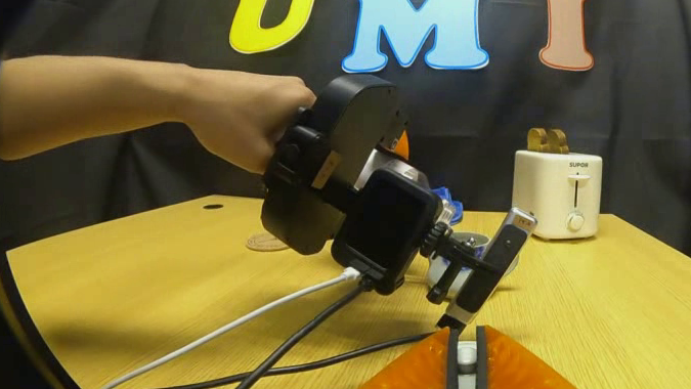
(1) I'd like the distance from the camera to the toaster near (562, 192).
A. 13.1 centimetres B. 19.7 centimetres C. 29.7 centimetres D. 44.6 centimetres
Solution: D. 44.6 centimetres
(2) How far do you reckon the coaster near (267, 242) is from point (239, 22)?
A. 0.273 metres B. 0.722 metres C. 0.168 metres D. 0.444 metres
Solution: B. 0.722 metres
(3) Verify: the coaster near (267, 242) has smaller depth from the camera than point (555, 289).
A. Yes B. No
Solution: B. No
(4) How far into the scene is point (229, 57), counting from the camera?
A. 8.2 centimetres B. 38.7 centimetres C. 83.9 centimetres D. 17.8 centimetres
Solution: C. 83.9 centimetres
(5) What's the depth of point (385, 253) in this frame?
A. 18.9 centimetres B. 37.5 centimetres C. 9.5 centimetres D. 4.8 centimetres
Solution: A. 18.9 centimetres
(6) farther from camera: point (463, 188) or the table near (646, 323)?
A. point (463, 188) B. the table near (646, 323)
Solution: A. point (463, 188)
